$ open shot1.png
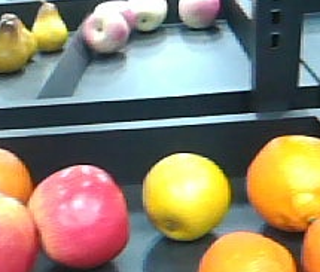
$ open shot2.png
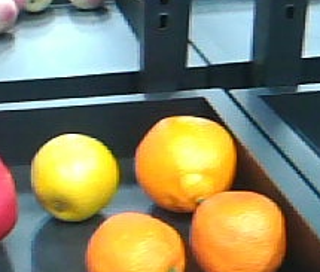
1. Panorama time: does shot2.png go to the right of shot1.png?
yes
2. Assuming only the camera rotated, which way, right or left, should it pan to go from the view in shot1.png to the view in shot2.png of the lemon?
right
